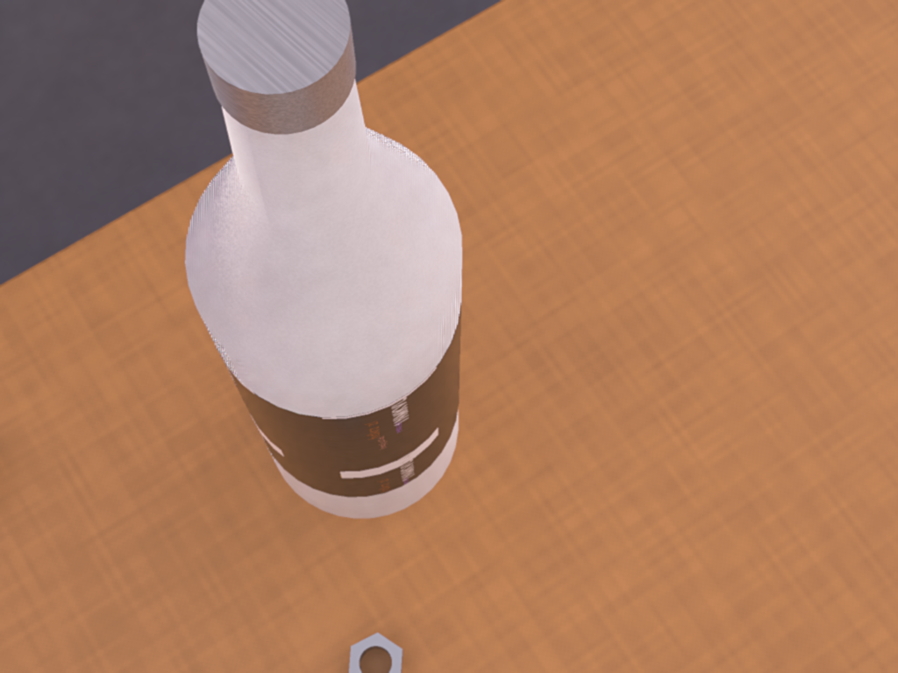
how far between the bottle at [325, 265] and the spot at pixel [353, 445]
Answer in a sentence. Measured in 3D, the distance from the bottle at [325, 265] to the spot at pixel [353, 445] is 11.1 centimeters.
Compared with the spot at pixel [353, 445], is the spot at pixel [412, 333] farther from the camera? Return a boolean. False
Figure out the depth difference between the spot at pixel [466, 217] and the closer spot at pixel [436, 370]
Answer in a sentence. Seen from the camera, the spot at pixel [466, 217] lies further off than the spot at pixel [436, 370] by about 17.5 centimeters.
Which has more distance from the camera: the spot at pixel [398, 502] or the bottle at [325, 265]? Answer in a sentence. Checking the bottle at [325, 265] against the spot at pixel [398, 502], the farther from the camera turns out to be the spot at pixel [398, 502].
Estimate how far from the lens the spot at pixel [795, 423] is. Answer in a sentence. The estimated depth of the spot at pixel [795, 423] from the camera is 55.8 centimeters.
